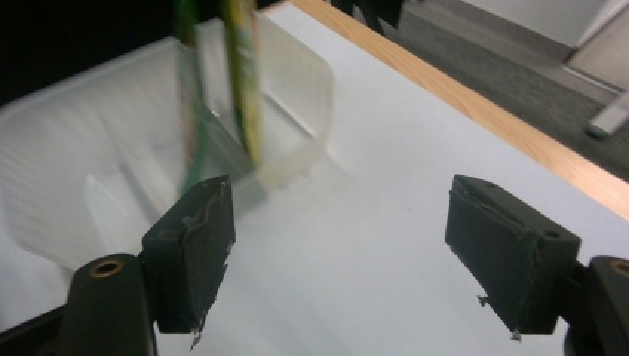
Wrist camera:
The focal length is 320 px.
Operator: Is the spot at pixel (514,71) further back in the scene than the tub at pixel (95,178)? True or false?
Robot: true
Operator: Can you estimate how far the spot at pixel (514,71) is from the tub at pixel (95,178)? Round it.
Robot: 157 centimeters
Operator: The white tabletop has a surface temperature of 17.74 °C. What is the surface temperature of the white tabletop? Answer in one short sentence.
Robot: The white tabletop's surface temperature is 17.74 °C.
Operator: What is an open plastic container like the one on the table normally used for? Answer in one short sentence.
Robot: It is normally used for holding or storing items.
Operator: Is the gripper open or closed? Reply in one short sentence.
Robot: The gripper is open, with a wide gap between its two jaws.
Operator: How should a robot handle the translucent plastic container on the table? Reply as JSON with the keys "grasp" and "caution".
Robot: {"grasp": "pinch the rim or a side wall gently", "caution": "keep it level so nothing inside tips out"}
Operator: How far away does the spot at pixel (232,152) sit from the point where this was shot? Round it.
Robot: 33 centimeters
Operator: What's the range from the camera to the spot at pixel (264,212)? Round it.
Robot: 29 centimeters
